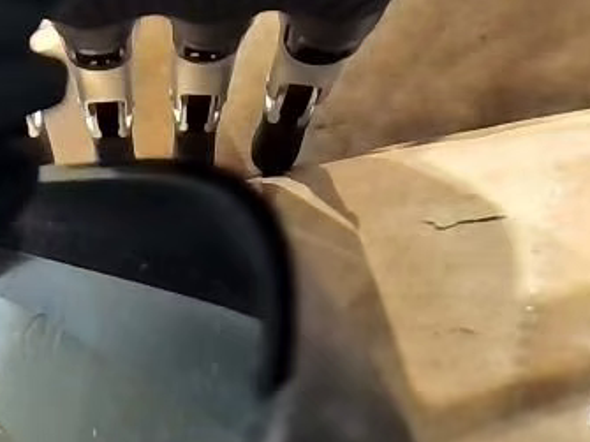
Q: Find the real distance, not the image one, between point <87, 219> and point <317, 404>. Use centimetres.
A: 8.3
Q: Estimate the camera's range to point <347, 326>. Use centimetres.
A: 10.2
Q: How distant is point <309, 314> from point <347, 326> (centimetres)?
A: 1.1
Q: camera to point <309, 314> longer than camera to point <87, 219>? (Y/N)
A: N
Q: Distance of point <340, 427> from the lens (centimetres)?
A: 8.4
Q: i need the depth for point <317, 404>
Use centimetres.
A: 8.1
